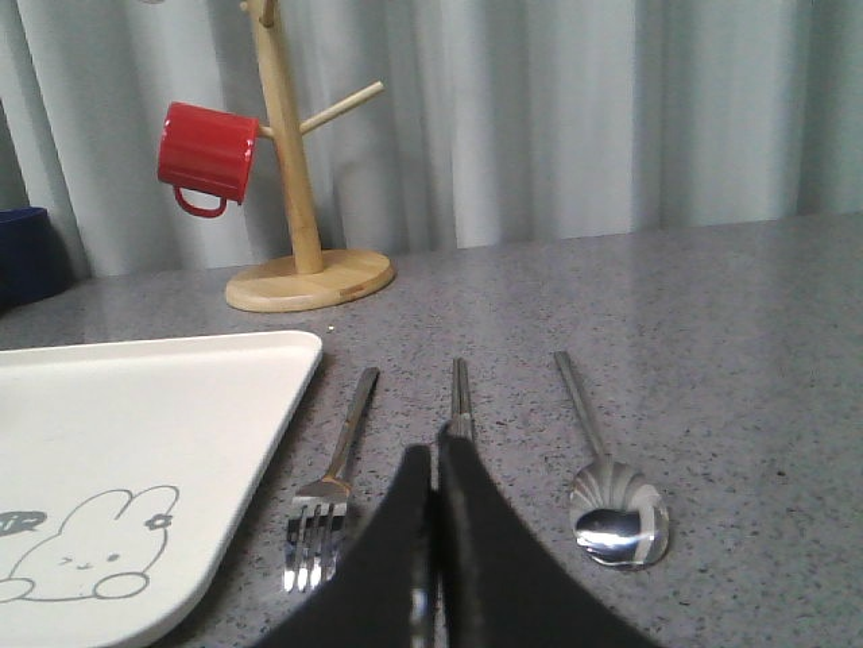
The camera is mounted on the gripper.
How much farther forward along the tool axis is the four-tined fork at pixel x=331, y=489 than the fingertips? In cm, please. 13.3cm.
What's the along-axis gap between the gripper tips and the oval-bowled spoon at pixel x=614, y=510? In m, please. 0.116m.
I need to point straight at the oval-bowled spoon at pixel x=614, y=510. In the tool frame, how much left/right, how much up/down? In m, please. 0.068m to the right, then 0.092m down.
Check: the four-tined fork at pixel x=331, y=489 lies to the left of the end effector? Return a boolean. True
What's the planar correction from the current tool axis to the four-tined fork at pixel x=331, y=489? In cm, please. 4.4cm to the left, then 9.6cm down.
